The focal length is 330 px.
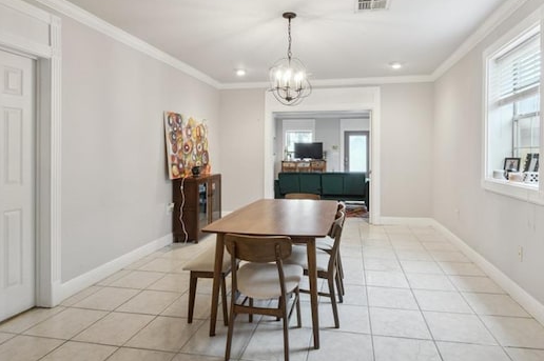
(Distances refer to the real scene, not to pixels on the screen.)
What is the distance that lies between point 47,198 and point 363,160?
9242 mm

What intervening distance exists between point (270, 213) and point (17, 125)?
6.77ft

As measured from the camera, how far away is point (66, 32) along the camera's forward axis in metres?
2.85

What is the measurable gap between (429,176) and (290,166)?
17.4ft

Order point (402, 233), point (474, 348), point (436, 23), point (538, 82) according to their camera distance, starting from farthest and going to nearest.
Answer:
1. point (402, 233)
2. point (436, 23)
3. point (538, 82)
4. point (474, 348)

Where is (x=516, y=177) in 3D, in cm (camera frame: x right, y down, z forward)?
(211, -3, 281)

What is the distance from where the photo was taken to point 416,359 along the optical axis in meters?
2.01

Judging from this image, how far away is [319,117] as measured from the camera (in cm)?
1059

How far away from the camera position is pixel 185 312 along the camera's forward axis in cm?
265

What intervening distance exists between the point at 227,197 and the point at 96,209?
10.1ft

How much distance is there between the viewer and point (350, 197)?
754 cm

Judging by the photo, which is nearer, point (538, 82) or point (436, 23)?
point (538, 82)

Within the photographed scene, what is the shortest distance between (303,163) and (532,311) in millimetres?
8035

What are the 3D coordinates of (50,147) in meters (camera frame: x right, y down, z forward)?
(-1.78, -0.27, 2.72)

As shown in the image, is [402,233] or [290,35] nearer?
[290,35]

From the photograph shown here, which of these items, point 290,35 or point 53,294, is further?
point 290,35

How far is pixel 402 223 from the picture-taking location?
5.57 m

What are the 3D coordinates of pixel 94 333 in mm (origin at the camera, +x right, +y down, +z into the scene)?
(-1218, 1048, 2379)

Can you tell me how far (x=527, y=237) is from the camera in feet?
8.41

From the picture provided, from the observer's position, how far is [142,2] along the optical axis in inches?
110

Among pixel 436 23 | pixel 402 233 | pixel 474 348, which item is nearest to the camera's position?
pixel 474 348

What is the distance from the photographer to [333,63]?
4643 mm

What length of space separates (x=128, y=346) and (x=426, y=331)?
6.53 ft
